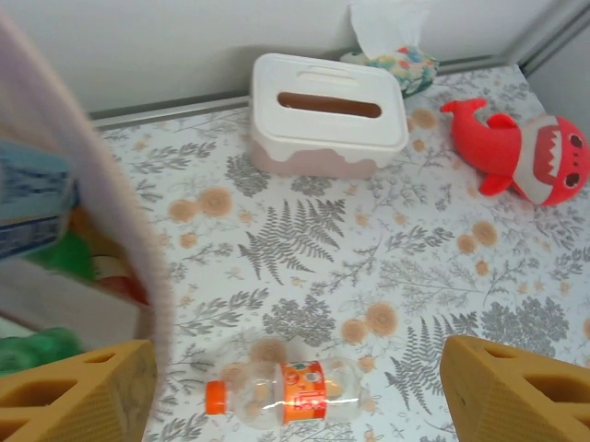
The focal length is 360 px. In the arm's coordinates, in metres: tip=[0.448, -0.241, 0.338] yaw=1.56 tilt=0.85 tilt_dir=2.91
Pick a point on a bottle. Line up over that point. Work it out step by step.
Bottle: at (269, 395)
Going straight down, the gripper lands at: (227, 364)
Error right in the picture ≈ 0.044 m
Error up in the picture ≈ -0.031 m
Picture right, in the arm's axes = (cos(yaw), sin(yaw)) = (cos(1.56), sin(1.56)) = (0.011, 1.000)
Picture up, in the arm's axes = (-sin(yaw), cos(yaw)) = (-1.000, 0.011)
Move = error right * picture right + error up * picture up = 0.044 * (0.011, 1.000) + (-0.031) * (-1.000, 0.011) = (0.031, 0.044) m
Goal = tip + move = (0.448, -0.241) + (0.031, 0.044) = (0.479, -0.197) m
Distance to move = sqrt(0.031^2 + 0.044^2) = 0.054 m
Already lined up (within 0.02 m)? 0.054 >= 0.02, so no
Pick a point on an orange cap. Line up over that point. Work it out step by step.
Orange cap: at (216, 387)
Going straight down, the gripper lands at: (227, 364)
Error right in the picture ≈ -0.012 m
Error up in the picture ≈ -0.020 m
Picture right, in the arm's axes = (cos(yaw), sin(yaw)) = (cos(1.56), sin(1.56)) = (0.011, 1.000)
Picture up, in the arm's axes = (-sin(yaw), cos(yaw)) = (-1.000, 0.011)
Move = error right * picture right + error up * picture up = -0.012 * (0.011, 1.000) + (-0.020) * (-1.000, 0.011) = (0.020, -0.012) m
Goal = tip + move = (0.448, -0.241) + (0.020, -0.012) = (0.468, -0.253) m
Distance to move = sqrt(0.020^2 + (-0.012)^2) = 0.023 m
Already lined up (within 0.02 m)? 0.023 >= 0.02, so no
